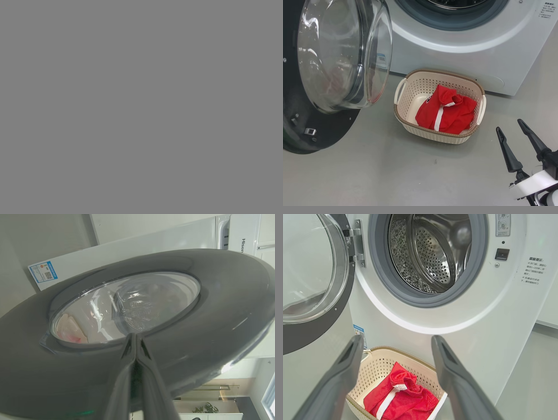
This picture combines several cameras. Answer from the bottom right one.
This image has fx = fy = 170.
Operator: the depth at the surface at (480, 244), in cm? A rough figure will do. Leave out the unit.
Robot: 39
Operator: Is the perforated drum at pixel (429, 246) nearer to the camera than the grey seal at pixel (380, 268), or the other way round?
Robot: grey seal
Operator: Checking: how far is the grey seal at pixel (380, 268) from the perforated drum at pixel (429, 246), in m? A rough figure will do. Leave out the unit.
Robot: 0.39
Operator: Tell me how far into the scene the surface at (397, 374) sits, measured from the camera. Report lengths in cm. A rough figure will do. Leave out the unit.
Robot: 47
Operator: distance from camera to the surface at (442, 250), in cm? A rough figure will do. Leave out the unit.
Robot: 82
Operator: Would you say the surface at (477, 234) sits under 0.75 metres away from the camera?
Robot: Yes
